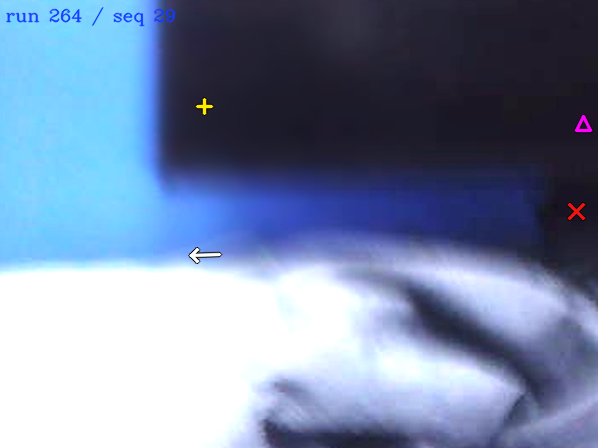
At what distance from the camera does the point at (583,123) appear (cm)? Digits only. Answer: 42.5
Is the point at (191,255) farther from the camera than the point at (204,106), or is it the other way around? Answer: point at (191,255)
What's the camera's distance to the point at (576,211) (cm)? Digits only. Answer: 47.1
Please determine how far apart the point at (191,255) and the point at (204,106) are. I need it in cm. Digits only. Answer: 21.2
